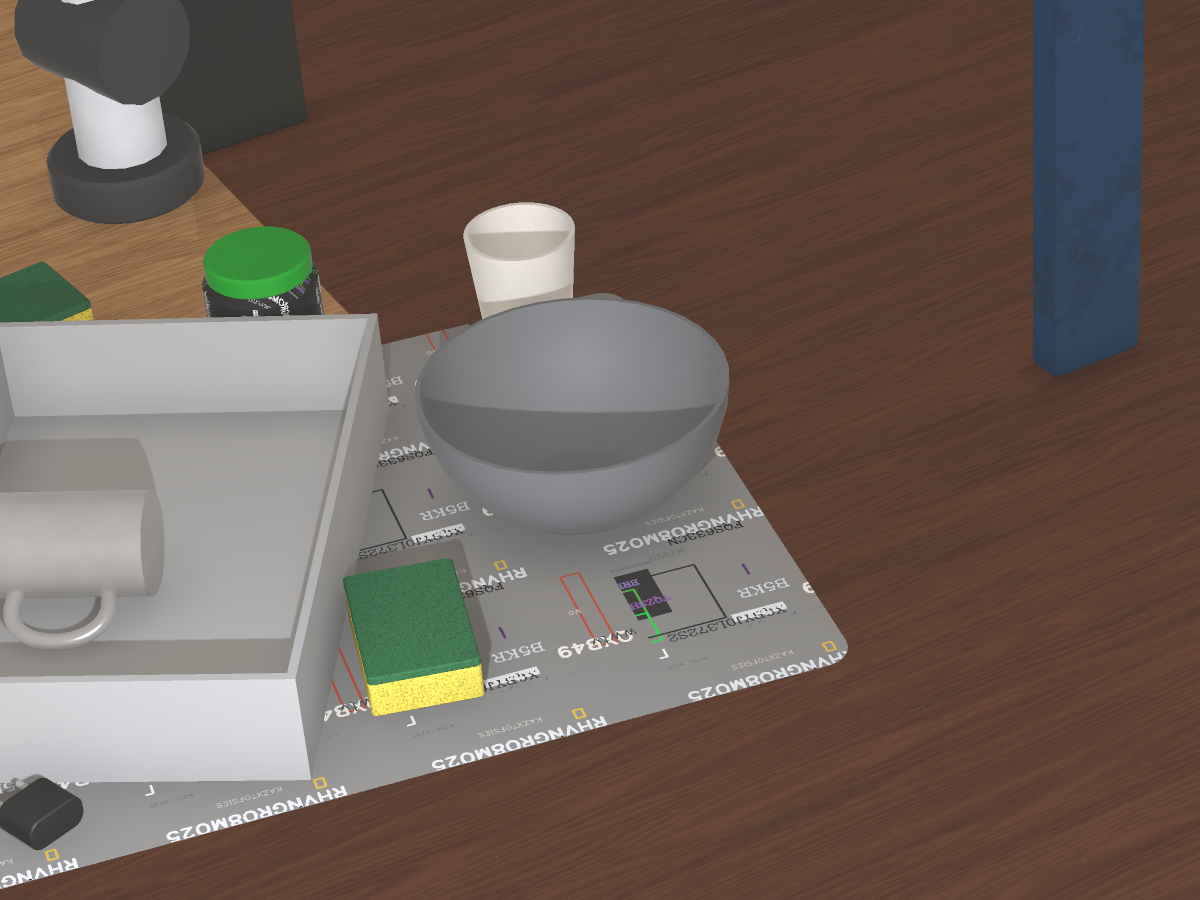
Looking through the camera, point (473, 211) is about 4.13 meters away.
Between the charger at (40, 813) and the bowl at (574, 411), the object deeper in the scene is the bowl.
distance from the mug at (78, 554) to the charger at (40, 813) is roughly 0.20 meters
